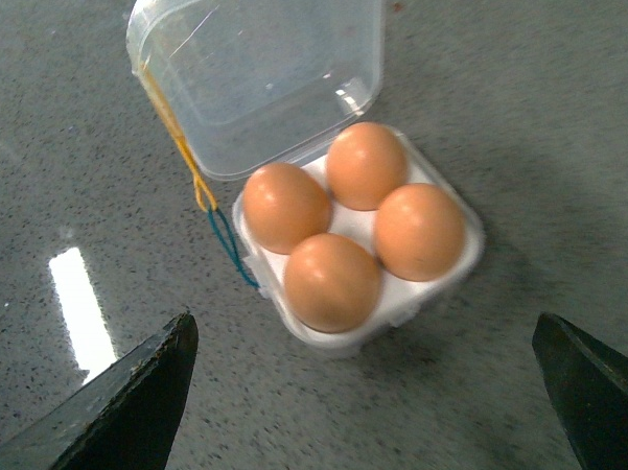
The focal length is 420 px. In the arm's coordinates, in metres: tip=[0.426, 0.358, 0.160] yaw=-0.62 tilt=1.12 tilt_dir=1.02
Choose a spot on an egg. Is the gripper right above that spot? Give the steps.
Egg: at (330, 274)
Spot straight below the gripper: (373, 414)
Offset right in the picture ~ -0.013 m
Offset up in the picture ~ 0.042 m
Picture right, in the arm's axes = (cos(yaw), sin(yaw)) = (cos(-0.62), sin(-0.62)) = (0.814, -0.581)
Picture up, in the arm's axes = (-sin(yaw), cos(yaw)) = (0.581, 0.814)
Move = offset right * picture right + offset up * picture up = -0.013 * (0.814, -0.581) + 0.042 * (0.581, 0.814) = (0.014, 0.042) m
Target = tip + move = (0.426, 0.358) + (0.014, 0.042) = (0.440, 0.400) m
Length of the move = sqrt(0.014**2 + 0.042**2) = 0.044 m
Lined up (within 0.02 m)? 0.044 >= 0.02, so no
